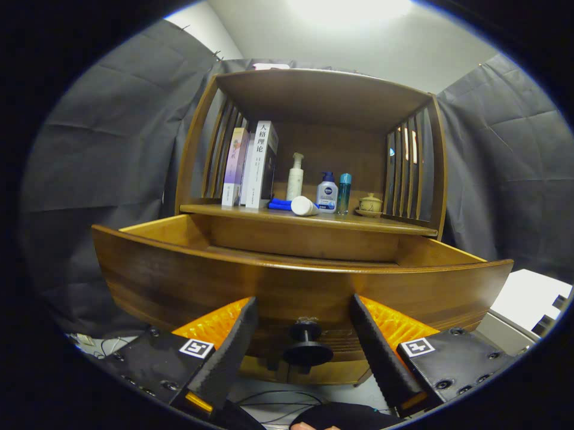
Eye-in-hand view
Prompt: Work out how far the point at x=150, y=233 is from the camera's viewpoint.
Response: 0.243 m, roughly.

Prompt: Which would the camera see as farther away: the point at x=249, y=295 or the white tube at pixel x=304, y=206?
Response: The white tube at pixel x=304, y=206 is further.

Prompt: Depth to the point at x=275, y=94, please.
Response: I'd estimate 0.432 m.

